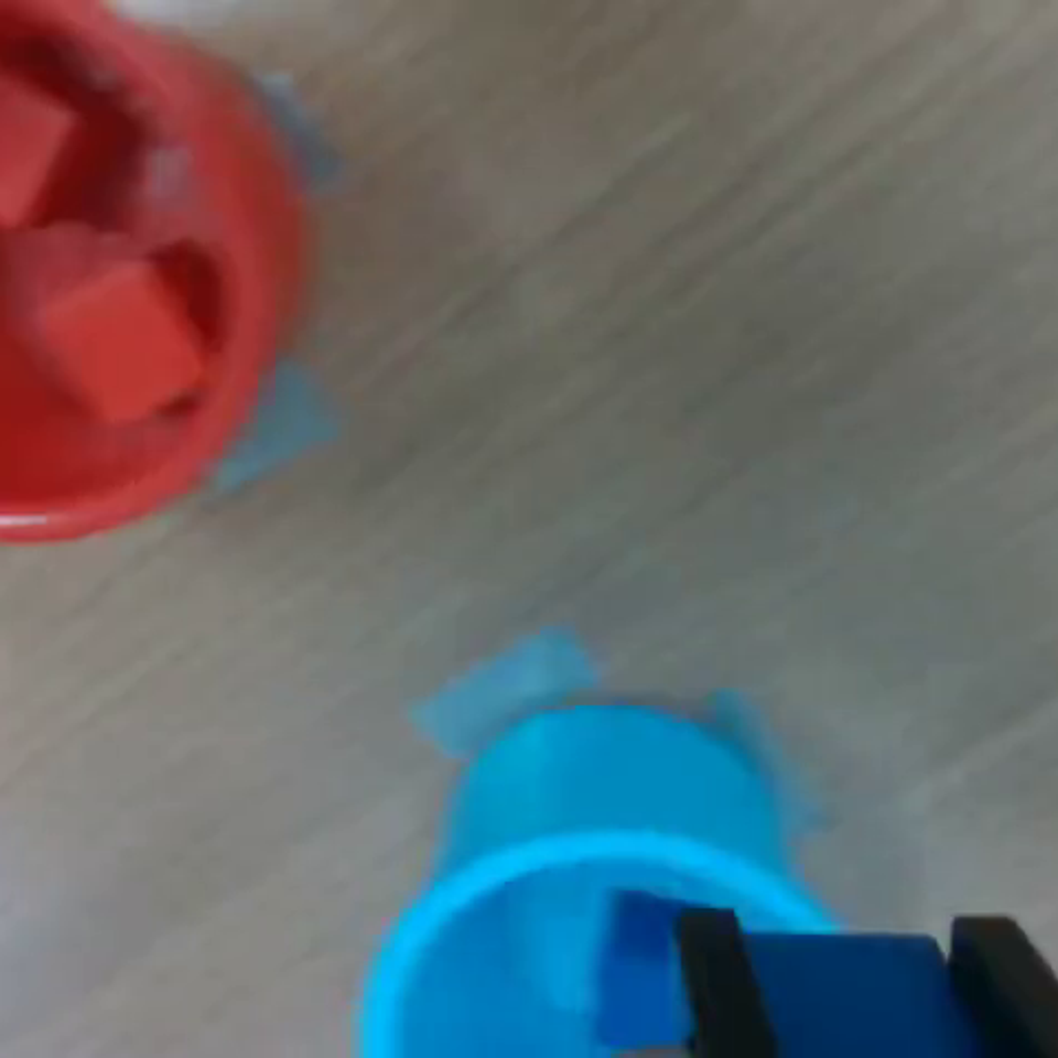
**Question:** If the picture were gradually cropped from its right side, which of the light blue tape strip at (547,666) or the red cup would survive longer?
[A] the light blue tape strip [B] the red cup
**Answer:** [B]

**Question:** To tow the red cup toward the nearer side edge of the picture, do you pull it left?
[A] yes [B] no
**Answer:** [A]

